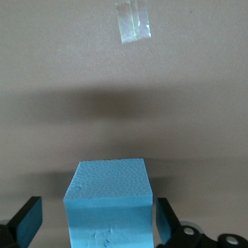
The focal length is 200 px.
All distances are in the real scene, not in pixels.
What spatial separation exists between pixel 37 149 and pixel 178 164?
127 mm

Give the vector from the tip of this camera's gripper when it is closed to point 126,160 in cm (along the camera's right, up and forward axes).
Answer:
(2.2, 3.2, 1.4)

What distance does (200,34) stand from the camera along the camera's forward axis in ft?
0.507

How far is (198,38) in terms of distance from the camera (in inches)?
6.12

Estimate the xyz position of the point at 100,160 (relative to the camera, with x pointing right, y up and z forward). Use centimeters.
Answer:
(-2.2, -3.3, 17.9)

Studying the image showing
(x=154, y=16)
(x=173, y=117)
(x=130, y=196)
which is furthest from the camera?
(x=173, y=117)

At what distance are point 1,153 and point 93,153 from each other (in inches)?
3.29

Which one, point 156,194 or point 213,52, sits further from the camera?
point 156,194

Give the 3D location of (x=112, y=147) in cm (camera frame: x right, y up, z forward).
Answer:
(-1.0, -2.1, 17.6)

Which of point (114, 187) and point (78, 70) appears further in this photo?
point (78, 70)

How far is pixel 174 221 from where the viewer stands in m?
0.118

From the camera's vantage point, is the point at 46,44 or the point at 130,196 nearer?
the point at 130,196

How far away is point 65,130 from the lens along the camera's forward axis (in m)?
0.170

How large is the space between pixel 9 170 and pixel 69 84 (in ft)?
0.322

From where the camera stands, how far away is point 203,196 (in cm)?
19.3

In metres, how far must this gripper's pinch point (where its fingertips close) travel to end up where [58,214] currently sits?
0.059

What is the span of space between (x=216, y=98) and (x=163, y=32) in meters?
0.068

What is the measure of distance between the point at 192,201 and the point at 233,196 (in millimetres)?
38

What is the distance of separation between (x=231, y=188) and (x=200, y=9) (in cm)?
15.7

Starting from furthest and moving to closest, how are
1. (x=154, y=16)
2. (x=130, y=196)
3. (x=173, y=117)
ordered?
(x=173, y=117), (x=154, y=16), (x=130, y=196)

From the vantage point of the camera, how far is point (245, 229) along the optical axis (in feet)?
0.670

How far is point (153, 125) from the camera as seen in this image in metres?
0.172

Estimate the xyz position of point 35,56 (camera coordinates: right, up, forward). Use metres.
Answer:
(-0.070, 0.053, 0.153)

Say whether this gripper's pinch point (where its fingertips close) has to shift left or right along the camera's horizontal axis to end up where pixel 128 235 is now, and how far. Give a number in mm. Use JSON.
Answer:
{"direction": "right", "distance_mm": 23}

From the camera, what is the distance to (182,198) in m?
0.192

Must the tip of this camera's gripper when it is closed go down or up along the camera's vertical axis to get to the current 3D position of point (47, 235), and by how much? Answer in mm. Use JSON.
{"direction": "down", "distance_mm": 50}

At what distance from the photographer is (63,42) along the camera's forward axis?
0.498 ft
